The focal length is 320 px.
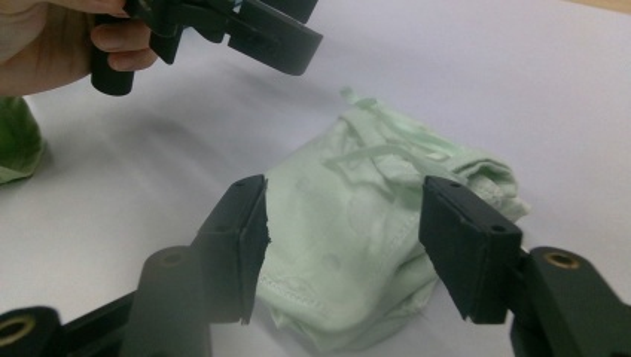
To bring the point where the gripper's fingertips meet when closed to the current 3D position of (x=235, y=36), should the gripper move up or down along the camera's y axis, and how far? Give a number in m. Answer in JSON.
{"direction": "up", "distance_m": 0.070}

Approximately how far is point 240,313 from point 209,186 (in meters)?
0.134

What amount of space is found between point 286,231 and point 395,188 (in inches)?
2.08

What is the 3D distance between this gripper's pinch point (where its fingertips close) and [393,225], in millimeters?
32

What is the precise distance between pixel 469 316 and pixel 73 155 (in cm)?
26.8

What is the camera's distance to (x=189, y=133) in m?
0.233

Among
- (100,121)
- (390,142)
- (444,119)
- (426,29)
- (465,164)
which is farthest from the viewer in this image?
(426,29)

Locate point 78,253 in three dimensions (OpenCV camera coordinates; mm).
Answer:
(-132, 42, 179)

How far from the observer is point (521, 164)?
0.179 metres

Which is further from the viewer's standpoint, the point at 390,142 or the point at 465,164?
the point at 390,142

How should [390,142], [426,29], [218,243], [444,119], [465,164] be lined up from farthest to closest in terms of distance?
1. [426,29]
2. [444,119]
3. [390,142]
4. [465,164]
5. [218,243]

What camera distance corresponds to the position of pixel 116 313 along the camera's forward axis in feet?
0.198

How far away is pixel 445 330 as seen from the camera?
0.130 meters

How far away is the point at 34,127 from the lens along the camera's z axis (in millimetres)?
245

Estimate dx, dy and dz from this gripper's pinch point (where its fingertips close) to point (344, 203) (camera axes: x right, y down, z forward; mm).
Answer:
(5, 5, 40)

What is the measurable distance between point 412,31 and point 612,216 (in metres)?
0.209

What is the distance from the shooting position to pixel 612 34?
0.254 meters

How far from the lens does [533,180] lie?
0.172 meters

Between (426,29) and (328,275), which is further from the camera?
(426,29)

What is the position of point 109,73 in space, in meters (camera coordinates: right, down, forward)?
(-0.129, -0.066, 0.202)

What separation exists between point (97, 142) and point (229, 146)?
0.107m

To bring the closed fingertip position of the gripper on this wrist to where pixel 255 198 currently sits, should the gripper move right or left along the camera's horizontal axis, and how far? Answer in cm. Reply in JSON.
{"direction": "left", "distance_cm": 2.5}

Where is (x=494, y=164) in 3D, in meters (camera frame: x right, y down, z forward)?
(0.070, -0.005, 0.125)

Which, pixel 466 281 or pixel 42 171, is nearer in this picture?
pixel 466 281

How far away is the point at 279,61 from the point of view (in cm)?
15.4

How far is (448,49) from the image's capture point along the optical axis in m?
0.266
